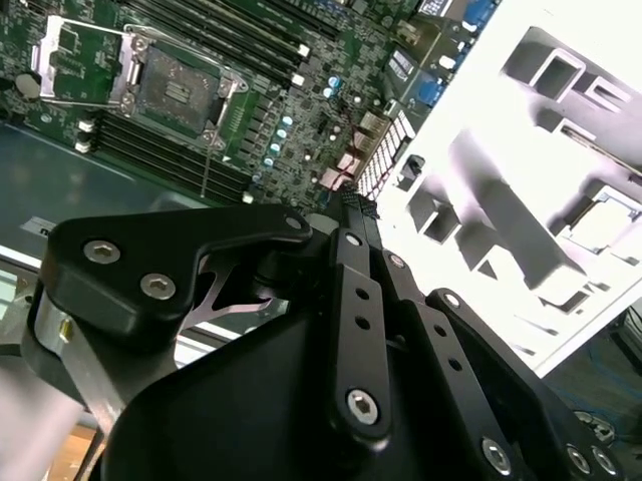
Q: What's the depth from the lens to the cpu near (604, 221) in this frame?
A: About 14.8 in.
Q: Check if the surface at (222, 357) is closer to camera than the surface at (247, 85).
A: Yes.
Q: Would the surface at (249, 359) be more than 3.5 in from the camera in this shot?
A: No.
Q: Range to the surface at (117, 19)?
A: About 11.9 in.
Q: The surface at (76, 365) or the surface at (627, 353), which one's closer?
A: The surface at (76, 365).
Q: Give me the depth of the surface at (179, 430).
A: About 2.1 in.
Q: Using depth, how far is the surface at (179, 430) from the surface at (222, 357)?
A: About 0.6 in.
